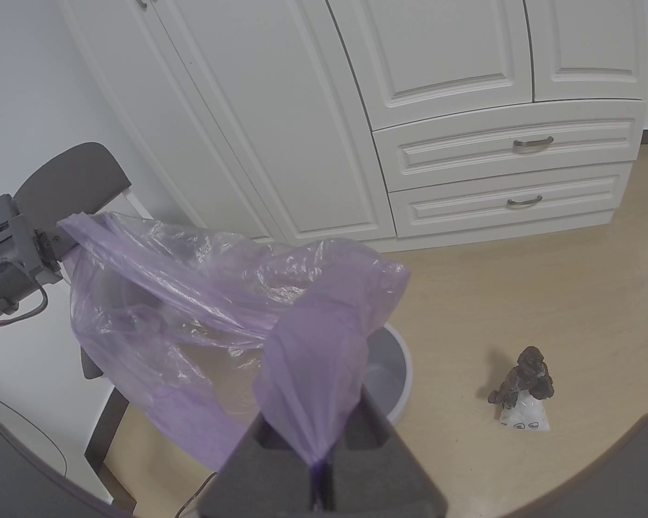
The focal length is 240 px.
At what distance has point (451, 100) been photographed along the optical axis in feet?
1.397

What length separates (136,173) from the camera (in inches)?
30.43

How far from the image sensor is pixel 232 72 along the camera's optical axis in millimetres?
460

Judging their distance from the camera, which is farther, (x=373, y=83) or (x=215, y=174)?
(x=215, y=174)

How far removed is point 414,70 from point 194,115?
0.597m

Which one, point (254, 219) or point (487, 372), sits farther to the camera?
point (254, 219)

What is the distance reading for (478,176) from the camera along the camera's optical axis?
542 millimetres

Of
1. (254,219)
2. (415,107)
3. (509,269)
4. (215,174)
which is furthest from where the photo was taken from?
(254,219)

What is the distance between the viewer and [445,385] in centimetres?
51.2

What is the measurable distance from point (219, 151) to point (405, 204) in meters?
0.586

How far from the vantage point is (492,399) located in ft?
1.312

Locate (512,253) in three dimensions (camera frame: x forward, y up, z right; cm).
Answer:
(65.2, 0.5, 60.3)

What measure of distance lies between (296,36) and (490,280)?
815mm

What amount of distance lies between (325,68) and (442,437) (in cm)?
85.3

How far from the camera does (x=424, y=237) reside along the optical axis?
75.9 centimetres

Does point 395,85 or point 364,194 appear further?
point 364,194

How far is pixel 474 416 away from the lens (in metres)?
0.436

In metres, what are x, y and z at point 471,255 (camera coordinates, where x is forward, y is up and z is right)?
(0.716, 0.005, 0.483)

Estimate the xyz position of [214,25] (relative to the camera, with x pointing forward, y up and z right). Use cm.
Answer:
(36.9, 53.8, -25.5)

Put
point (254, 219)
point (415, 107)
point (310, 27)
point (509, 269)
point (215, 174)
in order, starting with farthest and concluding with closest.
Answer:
point (254, 219), point (215, 174), point (509, 269), point (415, 107), point (310, 27)

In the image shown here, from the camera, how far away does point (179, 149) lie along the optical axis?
66.2 cm

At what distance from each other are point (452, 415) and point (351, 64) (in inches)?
31.78

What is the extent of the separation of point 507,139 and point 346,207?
483 mm
